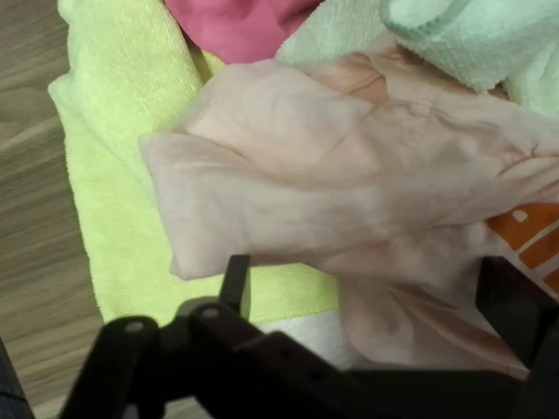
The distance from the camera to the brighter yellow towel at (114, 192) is 26.0 cm.
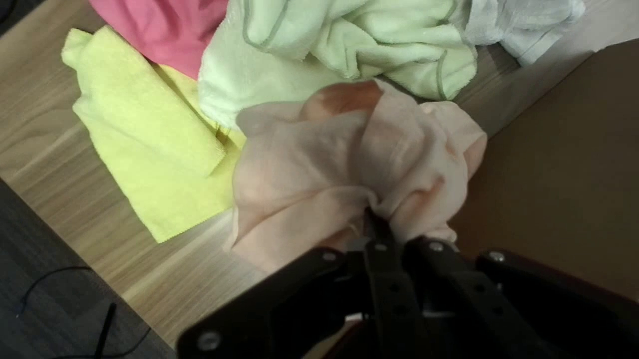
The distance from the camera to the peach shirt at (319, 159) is 17.1 cm.
